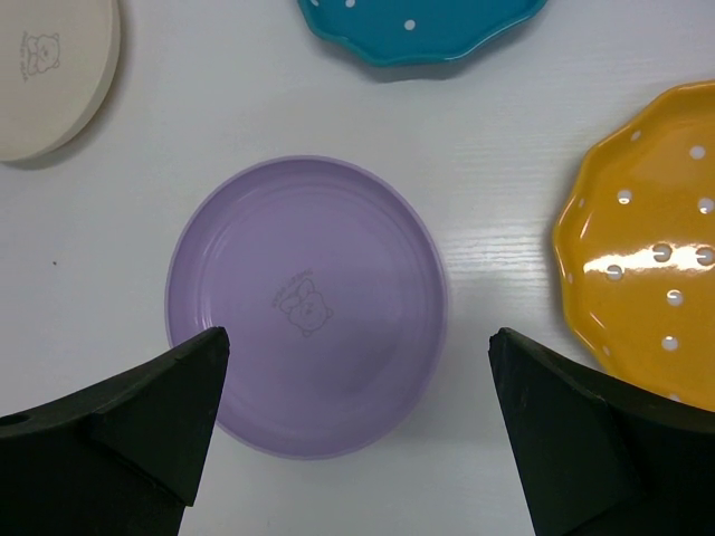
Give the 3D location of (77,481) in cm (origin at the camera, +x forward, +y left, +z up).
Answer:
(7.1, 4.7, -3.4)

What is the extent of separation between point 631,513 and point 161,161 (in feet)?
1.200

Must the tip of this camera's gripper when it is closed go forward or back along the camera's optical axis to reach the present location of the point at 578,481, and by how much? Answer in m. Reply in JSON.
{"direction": "back", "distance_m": 0.059}

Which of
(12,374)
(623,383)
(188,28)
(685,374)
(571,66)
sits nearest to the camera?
(623,383)

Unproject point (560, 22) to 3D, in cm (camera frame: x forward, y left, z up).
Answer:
(27.2, -12.2, 15.7)

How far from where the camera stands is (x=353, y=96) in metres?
0.306

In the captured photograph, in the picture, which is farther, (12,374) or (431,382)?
(12,374)

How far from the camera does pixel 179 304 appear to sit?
317 millimetres

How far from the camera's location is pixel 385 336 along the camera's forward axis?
0.960ft

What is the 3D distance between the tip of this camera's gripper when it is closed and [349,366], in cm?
15.6

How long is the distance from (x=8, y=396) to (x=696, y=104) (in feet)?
1.809

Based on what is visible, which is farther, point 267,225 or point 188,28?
point 188,28

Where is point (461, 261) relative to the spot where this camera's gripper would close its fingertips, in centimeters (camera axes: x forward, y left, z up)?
(13.5, -6.5, 2.9)

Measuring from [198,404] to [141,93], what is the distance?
324mm

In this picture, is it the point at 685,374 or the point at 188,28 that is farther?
the point at 188,28

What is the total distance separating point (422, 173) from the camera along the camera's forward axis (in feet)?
0.958

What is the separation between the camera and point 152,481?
9.5 cm

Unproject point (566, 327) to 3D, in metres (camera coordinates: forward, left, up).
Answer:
(0.266, -0.122, -0.033)

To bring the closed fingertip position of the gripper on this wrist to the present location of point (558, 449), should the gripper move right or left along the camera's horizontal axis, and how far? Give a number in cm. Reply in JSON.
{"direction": "right", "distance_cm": 4.6}

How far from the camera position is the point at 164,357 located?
4.48 inches

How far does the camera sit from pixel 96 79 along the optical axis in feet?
1.181

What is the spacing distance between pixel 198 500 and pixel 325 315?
175 millimetres

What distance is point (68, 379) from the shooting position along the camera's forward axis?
0.364 metres

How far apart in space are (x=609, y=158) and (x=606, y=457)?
0.721 feet

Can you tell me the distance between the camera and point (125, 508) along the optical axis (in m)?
0.084

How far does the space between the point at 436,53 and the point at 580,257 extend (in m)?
0.156

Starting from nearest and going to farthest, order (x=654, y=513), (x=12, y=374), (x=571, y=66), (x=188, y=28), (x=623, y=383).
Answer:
(x=654, y=513) → (x=623, y=383) → (x=571, y=66) → (x=188, y=28) → (x=12, y=374)
